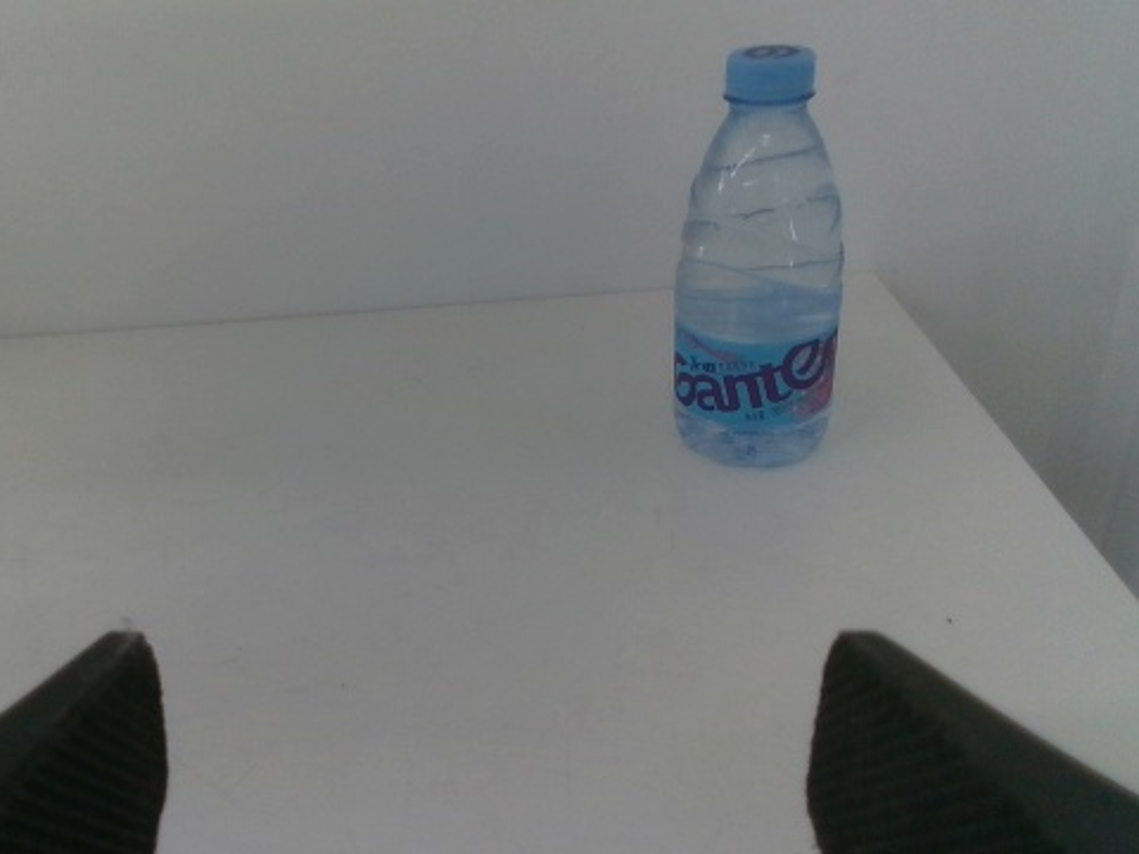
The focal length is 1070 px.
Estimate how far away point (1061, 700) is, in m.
0.331
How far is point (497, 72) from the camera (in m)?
0.563
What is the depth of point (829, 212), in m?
0.407
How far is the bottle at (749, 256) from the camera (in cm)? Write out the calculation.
True size ≈ 5.9 cm
Endpoints: (682, 256), (841, 256)
Size in the image = 841 - 682 = 159 px
Distance = focal length × true size / size in the image = 1070 × 5.9 / 159 = 39.7 cm
